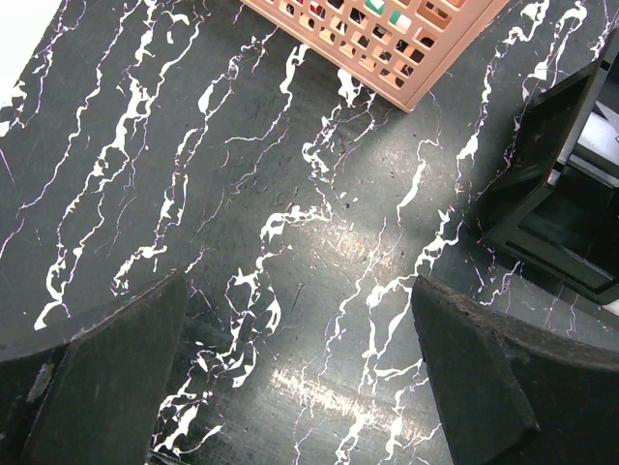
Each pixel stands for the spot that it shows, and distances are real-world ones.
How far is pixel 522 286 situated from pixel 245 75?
0.31 meters

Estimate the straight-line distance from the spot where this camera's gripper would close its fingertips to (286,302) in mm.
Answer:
175

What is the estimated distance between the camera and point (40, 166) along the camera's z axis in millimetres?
312

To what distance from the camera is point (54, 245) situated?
308 mm

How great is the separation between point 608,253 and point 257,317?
30.2 centimetres

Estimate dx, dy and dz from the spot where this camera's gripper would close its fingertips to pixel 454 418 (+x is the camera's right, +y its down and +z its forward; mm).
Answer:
(45, 33, -43)

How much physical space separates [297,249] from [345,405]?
136 mm

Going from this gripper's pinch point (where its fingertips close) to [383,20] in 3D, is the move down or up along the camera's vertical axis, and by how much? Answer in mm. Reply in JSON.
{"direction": "up", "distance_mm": 170}

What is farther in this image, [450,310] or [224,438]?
[224,438]

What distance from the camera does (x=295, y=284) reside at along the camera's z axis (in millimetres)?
322

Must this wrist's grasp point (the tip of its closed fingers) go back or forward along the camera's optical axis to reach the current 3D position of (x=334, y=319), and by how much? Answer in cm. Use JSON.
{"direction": "forward", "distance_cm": 17.2}

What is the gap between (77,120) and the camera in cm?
31.8

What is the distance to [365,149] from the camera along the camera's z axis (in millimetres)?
338

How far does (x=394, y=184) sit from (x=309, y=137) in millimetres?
86

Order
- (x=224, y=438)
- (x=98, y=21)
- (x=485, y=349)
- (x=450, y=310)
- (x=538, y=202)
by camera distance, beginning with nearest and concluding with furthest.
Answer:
(x=485, y=349)
(x=450, y=310)
(x=538, y=202)
(x=224, y=438)
(x=98, y=21)

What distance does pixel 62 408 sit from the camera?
73 millimetres

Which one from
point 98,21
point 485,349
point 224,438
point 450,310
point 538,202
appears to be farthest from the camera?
point 98,21

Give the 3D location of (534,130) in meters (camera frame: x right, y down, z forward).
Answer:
(0.208, -0.094, 0.336)

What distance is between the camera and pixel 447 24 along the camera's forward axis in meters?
0.25

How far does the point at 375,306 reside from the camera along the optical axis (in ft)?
1.07

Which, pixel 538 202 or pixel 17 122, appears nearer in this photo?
pixel 538 202

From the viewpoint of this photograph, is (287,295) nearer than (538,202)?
No

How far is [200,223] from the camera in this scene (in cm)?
31.9

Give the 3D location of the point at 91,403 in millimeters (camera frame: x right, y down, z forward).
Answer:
(-47, 37, 83)

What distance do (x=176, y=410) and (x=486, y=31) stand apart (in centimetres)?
44.0

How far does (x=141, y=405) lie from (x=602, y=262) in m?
0.37

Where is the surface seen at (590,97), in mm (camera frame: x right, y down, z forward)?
(211, -101, 274)
